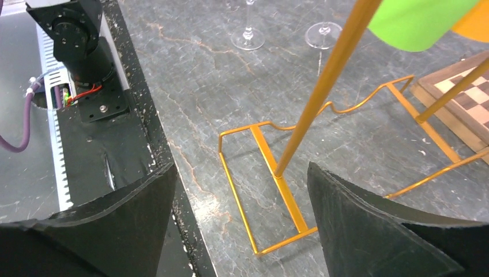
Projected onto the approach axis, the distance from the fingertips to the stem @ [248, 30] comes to 40 centimetres.
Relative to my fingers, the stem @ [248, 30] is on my right.
